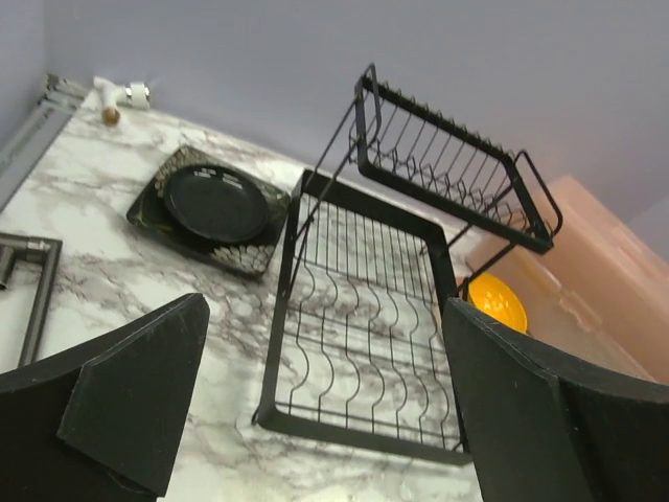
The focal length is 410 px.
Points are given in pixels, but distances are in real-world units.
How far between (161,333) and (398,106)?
20.93 inches

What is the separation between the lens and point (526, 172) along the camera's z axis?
837 millimetres

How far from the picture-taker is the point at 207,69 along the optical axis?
660 millimetres

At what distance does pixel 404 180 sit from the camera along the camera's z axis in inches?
16.49

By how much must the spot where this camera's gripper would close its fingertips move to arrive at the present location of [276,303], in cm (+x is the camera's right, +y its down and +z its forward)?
(-7.1, 4.2, 36.9)

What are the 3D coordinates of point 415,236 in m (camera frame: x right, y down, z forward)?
(0.147, -0.036, 0.772)

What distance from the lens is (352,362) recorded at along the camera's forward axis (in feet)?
1.839

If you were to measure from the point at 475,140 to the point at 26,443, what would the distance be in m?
0.633

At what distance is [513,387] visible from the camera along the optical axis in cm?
8.7

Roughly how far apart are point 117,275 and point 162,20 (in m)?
0.393

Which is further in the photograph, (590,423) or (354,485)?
(354,485)

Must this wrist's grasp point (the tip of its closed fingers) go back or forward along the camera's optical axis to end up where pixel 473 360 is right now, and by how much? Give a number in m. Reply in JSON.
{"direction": "back", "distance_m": 0.036}

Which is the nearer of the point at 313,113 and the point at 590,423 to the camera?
the point at 590,423

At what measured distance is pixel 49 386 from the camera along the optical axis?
0.070m

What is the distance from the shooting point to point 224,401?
451 mm

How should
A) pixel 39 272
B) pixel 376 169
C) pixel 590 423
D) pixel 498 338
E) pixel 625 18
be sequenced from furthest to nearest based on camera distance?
pixel 625 18, pixel 39 272, pixel 376 169, pixel 498 338, pixel 590 423

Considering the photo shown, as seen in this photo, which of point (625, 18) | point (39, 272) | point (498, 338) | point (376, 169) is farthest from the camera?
point (625, 18)

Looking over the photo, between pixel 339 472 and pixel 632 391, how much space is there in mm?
457

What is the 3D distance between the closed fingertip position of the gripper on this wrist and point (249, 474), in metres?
0.348

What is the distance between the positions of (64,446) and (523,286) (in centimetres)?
78.8

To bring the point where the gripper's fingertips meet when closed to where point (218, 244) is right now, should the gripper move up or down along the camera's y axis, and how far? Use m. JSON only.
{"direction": "up", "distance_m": 0.035}

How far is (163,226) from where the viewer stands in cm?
53.5

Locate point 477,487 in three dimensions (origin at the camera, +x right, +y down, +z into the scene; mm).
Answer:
(183, 303, 530)

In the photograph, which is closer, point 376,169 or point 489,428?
point 489,428

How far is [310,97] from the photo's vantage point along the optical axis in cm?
70.4

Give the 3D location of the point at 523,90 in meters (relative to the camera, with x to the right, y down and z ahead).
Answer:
(0.322, -0.287, 0.704)

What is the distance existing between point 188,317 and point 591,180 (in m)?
0.953
